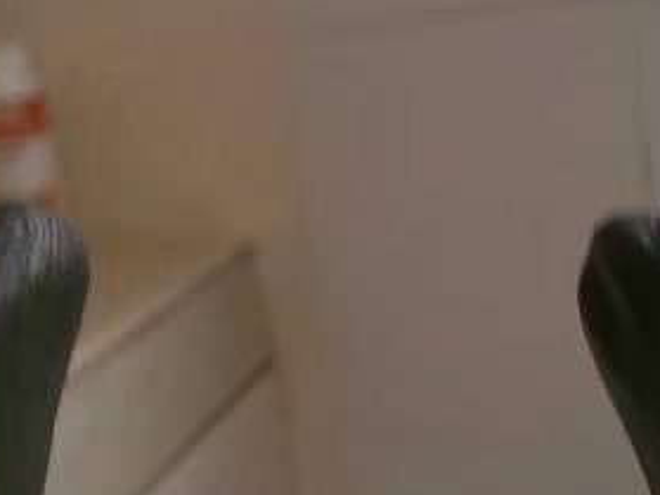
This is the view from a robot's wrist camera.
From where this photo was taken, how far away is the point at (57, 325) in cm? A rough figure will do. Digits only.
9
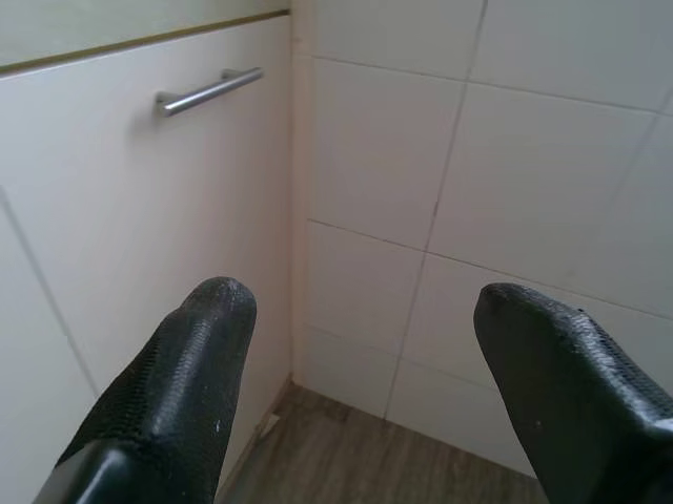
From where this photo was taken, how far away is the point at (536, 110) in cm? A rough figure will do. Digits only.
47
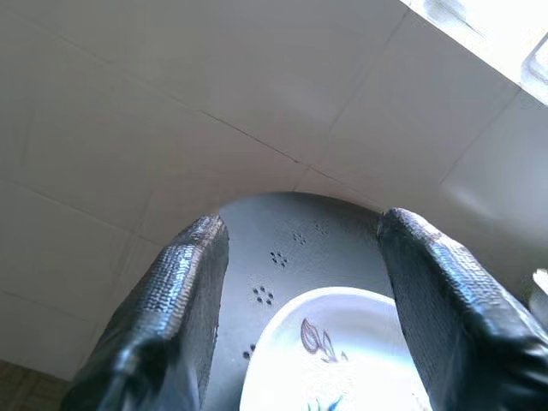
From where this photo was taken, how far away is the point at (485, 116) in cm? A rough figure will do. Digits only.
47
